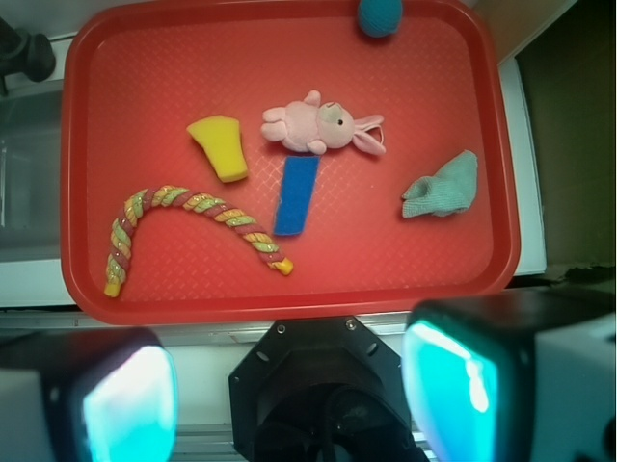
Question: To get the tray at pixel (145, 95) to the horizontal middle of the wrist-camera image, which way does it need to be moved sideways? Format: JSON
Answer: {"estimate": "right"}

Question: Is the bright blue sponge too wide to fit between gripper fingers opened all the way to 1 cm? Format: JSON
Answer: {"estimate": true}

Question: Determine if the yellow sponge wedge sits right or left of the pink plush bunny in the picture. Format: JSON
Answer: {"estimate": "left"}

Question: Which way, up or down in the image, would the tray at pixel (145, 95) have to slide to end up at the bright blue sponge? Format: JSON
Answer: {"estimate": "down"}

